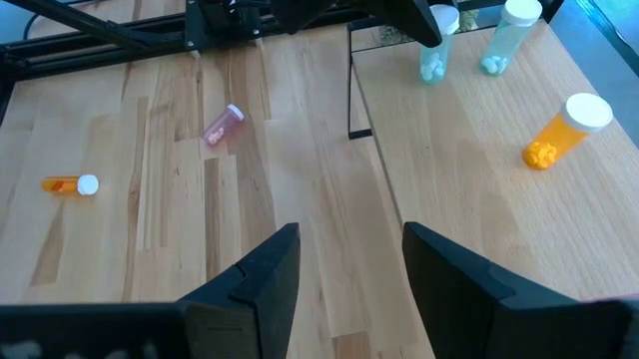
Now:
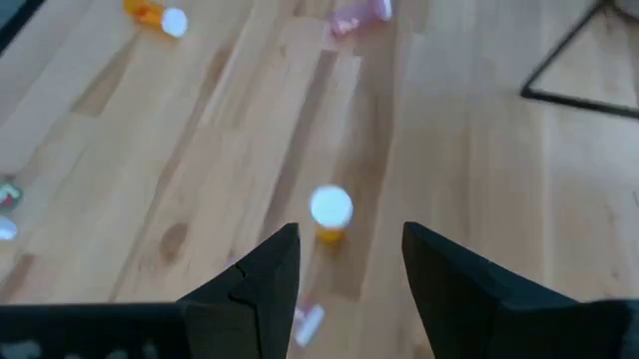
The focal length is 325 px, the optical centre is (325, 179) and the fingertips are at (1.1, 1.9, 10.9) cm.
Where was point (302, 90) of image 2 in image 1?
[201, 197]
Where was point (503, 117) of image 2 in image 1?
[342, 158]
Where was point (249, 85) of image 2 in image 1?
[161, 208]
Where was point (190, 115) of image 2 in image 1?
[126, 249]
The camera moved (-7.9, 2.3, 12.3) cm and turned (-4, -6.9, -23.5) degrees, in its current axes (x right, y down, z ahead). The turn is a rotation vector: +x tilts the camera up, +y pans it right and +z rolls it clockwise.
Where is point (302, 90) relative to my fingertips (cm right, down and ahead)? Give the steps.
Same point in image 1: (201, 197)
Lens distortion: small
With the camera's turn undone = (201, 197) rotated by (4, 6.9, 23.5) degrees = (250, 133)
Shift in x = 250 - 302 = -52 px
Pixels from centre = 250 - 325 = -75 px
Depth = (focal length × move right - pixels from centre × move ahead) / shift = (325 × (-7.9) - (-75) × 12.3) / (-52) = (-2567.5 - (-922.5)) / (-52) = -1645 / (-52) = 31.6 cm
Right of the camera = (x - centre x) × depth / focal length = (302 - 325) × 31.6 / 325 = -2.2 cm
Down from the camera = (y - centre y) × depth / focal length = (90 - 179) × 31.6 / 325 = -8.7 cm
Offset = (right, down, depth) - fingertips = (-2.2, -8.7, 31.6) - (1.1, 1.9, 10.9) = (-3.3, -10.6, 20.7) cm
Between the fingers? no
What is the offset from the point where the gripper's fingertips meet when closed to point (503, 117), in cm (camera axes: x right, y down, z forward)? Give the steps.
Same point in image 1: (342, 158)
Lens distortion: small
With the camera's turn undone = (342, 158) rotated by (4, 6.9, 23.5) degrees = (393, 152)
Shift in x = 393 - 503 = -110 px
Pixels from centre = 393 - 325 = 68 px
Depth = (focal length × move right - pixels from centre × move ahead) / shift = (325 × (-7.9) - 68 × 12.3) / (-110) = (-2567.5 - 836.4) / (-110) = -3403.9 / (-110) = 30.9 cm
Right of the camera = (x - centre x) × depth / focal length = (503 - 325) × 30.9 / 325 = 16.9 cm
Down from the camera = (y - centre y) × depth / focal length = (117 - 179) × 30.9 / 325 = -5.9 cm
Offset = (right, down, depth) - fingertips = (16.9, -5.9, 30.9) - (1.1, 1.9, 10.9) = (15.8, -7.8, 20.0) cm
Between the fingers? no
